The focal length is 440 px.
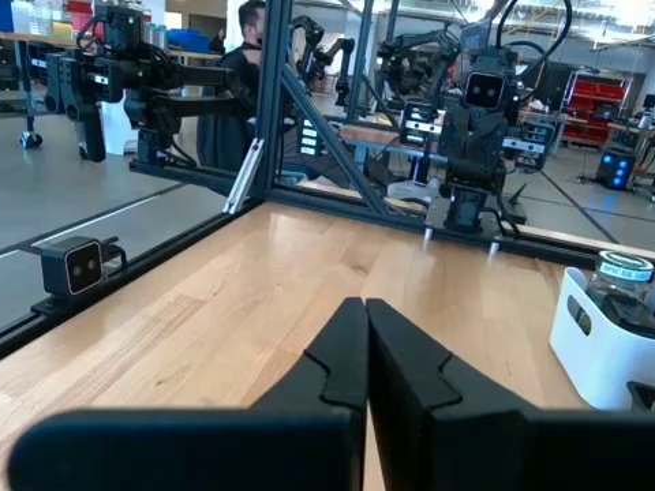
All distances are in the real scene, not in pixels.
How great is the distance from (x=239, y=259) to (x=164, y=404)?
0.262 meters

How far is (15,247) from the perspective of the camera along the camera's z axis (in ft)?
7.582

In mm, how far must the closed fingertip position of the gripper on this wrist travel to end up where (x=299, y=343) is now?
317

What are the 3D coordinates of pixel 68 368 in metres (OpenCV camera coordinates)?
(-0.202, 0.096, 0.344)

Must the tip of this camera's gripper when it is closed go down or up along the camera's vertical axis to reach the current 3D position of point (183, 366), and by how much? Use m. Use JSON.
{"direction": "down", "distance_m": 0.081}

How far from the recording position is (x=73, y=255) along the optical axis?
40.4 centimetres

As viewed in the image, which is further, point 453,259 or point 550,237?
point 550,237

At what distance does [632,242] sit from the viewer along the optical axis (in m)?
3.530

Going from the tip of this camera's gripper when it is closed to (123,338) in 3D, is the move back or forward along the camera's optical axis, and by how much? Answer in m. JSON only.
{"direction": "forward", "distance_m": 0.277}

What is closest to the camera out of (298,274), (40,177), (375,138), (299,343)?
(299,343)

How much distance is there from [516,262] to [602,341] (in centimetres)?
33.5

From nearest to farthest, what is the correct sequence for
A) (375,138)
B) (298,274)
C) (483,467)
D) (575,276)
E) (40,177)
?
1. (483,467)
2. (575,276)
3. (298,274)
4. (375,138)
5. (40,177)

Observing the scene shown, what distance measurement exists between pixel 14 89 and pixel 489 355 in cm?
440.1

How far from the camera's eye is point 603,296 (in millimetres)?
404

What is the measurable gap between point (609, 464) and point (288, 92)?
76.4 centimetres

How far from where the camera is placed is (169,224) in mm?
2892

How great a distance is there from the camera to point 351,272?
0.578m

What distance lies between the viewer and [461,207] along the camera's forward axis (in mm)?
732

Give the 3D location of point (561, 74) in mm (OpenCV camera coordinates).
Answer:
(2668, -1953, 5021)

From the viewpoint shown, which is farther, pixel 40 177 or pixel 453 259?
pixel 40 177

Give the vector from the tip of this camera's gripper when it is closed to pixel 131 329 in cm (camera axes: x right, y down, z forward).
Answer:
(-18.7, 5.8, 29.1)

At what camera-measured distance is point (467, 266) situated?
64.6 cm

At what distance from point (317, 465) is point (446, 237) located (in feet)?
2.385

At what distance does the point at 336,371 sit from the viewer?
6.9 centimetres

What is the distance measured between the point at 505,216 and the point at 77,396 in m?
0.677

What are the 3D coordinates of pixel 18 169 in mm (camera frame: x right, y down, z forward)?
(-2488, -610, 3525)
